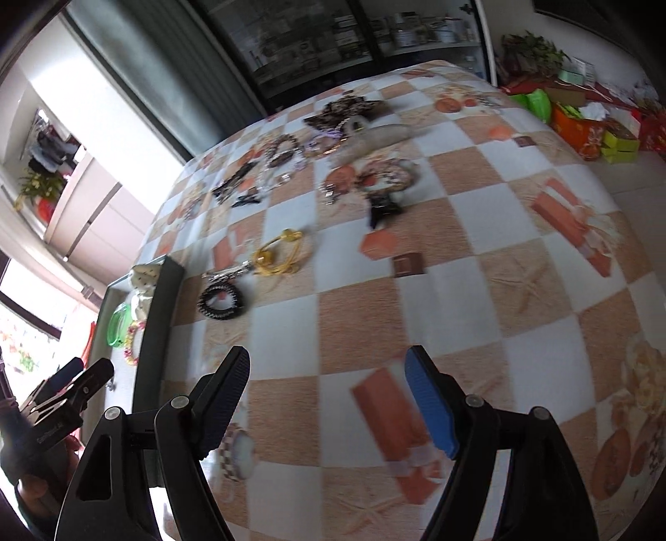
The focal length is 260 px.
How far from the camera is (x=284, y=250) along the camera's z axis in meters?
0.246

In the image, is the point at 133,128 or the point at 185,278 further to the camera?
the point at 133,128

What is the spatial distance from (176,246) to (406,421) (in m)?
0.389

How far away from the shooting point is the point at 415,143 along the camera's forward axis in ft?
0.825

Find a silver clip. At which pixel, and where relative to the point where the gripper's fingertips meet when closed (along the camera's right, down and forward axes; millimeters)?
(227, 273), offset (-109, -48, 135)

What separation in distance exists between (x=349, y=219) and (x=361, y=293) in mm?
78

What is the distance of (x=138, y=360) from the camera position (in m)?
0.211

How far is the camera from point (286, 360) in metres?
0.188

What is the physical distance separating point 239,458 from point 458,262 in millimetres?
226

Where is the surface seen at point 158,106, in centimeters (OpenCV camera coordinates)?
(-43.1, -45.7, 42.9)

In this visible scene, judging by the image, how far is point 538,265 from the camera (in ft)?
0.453

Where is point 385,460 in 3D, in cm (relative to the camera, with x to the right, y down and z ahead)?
(3.6, 10.8, 12.7)

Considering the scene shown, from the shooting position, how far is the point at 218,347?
222 mm

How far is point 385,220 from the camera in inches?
8.43

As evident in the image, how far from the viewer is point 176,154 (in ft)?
1.943

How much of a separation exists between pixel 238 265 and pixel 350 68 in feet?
2.923

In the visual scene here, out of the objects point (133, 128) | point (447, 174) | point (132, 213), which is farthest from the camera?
point (132, 213)

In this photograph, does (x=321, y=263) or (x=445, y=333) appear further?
(x=321, y=263)

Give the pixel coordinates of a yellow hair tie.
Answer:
(279, 254)

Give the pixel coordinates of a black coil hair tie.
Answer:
[220, 301]
